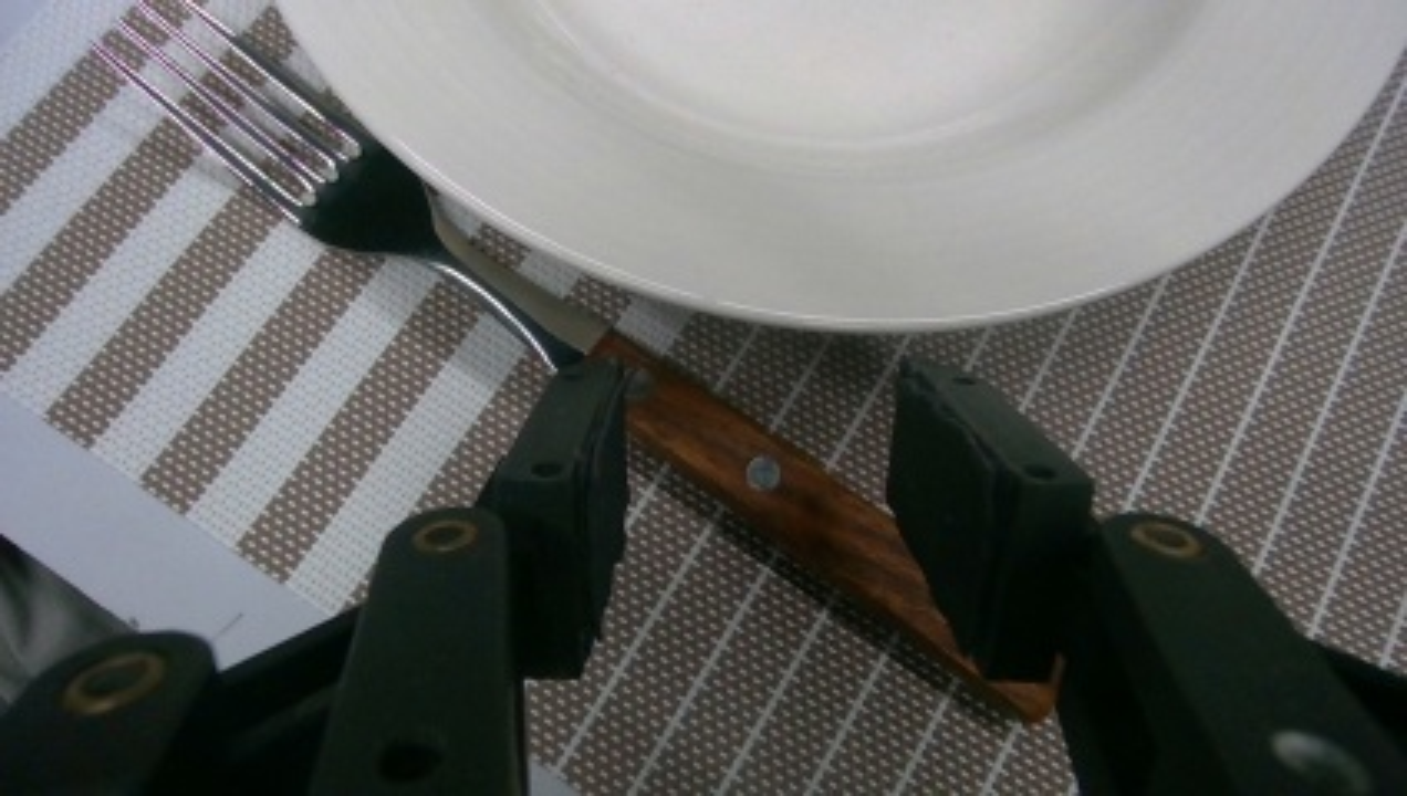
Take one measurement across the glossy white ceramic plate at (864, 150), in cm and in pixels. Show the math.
Actual size ≈ 14.0 cm
Edge pixels: (413, 165), (1315, 165)
Size in pixels = 1315 - 413 = 902 px
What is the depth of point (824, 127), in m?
0.147
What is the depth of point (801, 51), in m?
0.153
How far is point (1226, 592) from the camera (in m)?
0.061
